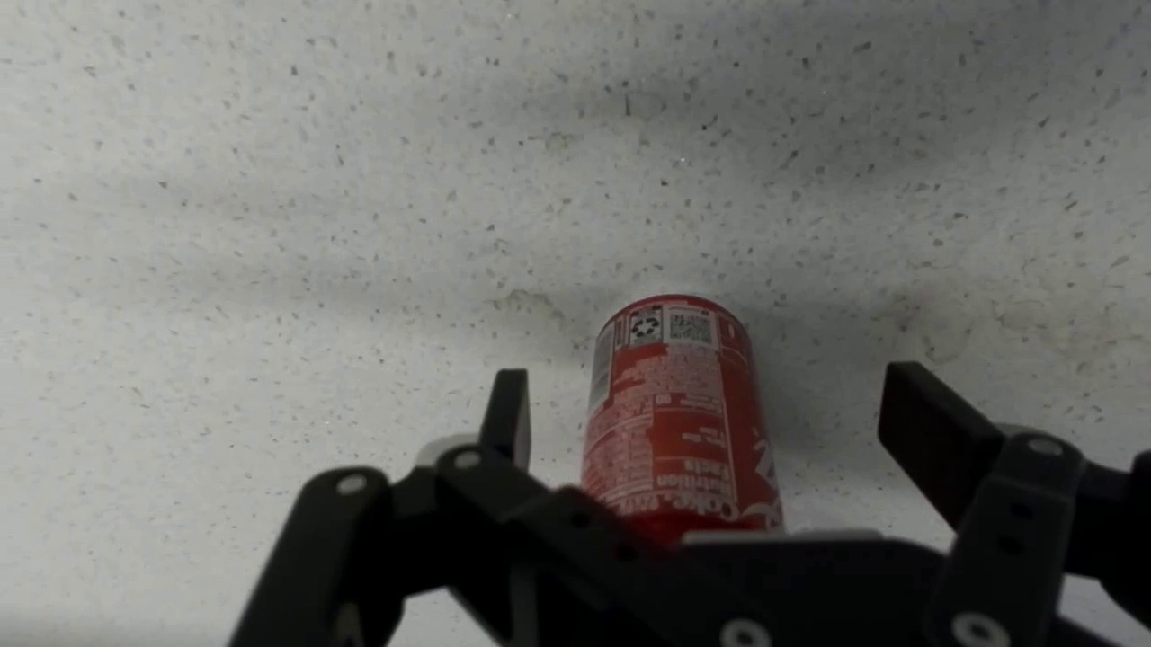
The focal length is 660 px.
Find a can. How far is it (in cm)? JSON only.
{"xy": [677, 446], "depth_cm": 17.2}
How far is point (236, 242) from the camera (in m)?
0.233
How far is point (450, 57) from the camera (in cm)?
18.9
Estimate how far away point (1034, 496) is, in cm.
9.3
